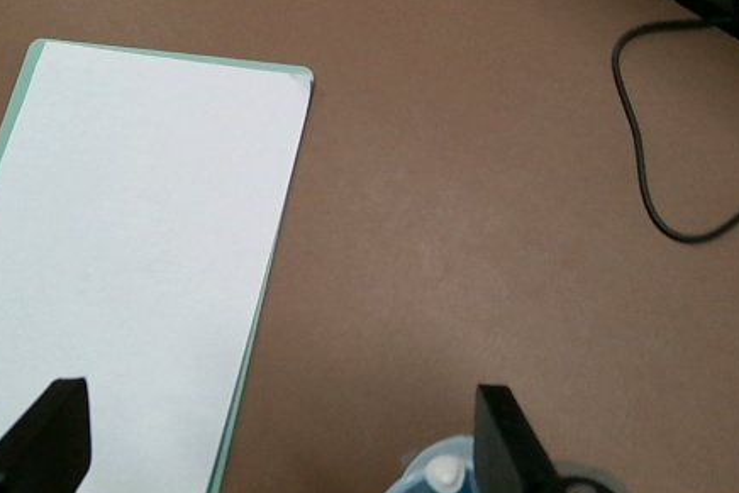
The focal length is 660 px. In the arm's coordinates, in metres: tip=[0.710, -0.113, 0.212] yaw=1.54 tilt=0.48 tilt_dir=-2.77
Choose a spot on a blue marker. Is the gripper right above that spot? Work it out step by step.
Blue marker: pixel (446, 471)
Where the gripper would land: (388, 389)
Gap right in the image: about 0.034 m
Gap up in the image: about -0.028 m
Image right, in the arm's axes = (cos(yaw), sin(yaw)) = (cos(1.54), sin(1.54)) = (0.031, 1.000)
Image up, in the arm's axes = (-sin(yaw), cos(yaw)) = (-1.000, 0.031)
Move = gap right * image right + gap up * image up = 0.034 * (0.031, 1.000) + (-0.028) * (-1.000, 0.031) = (0.029, 0.033) m
Target = tip + move = (0.710, -0.113) + (0.029, 0.033) = (0.739, -0.080) m
Length of the move = sqrt(0.029^2 + 0.033^2) = 0.044 m
Lined up (within 0.02 m)? 0.044 >= 0.02, so no
